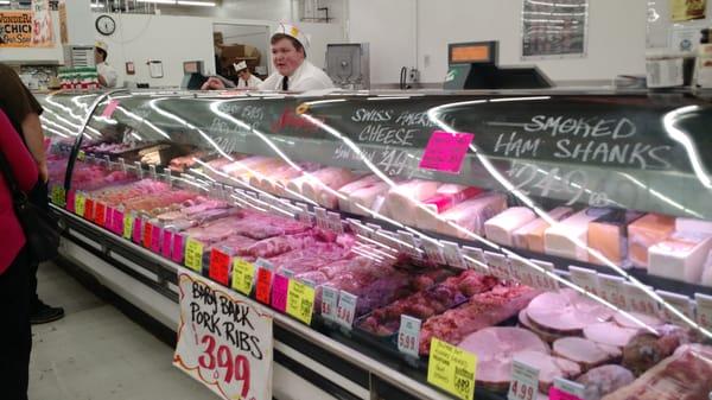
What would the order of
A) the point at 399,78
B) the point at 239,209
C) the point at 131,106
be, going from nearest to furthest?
1. the point at 239,209
2. the point at 131,106
3. the point at 399,78

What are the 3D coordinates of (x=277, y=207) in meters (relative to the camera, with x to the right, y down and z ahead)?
(-0.37, 0.03, 2.71)

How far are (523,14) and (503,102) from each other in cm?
651

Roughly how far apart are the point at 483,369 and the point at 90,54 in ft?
21.6

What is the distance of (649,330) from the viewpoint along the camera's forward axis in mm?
1654

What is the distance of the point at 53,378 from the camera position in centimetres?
320

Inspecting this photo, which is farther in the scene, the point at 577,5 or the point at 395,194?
the point at 577,5

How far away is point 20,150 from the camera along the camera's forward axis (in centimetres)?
243

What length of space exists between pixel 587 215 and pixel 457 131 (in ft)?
1.73

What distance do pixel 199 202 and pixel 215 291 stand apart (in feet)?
3.38

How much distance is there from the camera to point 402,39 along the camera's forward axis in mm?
9969

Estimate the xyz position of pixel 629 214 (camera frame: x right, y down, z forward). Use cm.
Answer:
(76, 4, 162)

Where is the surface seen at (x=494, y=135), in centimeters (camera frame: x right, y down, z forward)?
(45, -21, 191)

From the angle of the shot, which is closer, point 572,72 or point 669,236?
point 669,236

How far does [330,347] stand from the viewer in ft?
6.37

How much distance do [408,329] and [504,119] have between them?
2.42 feet

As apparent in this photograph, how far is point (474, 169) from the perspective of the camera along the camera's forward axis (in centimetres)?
199

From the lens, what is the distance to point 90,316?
4.00 m

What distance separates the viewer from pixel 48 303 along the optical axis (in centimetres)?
428

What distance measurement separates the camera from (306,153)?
2752 millimetres

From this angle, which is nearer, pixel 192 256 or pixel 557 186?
pixel 557 186

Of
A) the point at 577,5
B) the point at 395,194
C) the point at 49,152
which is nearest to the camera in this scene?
the point at 395,194

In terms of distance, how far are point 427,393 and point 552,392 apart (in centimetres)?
35
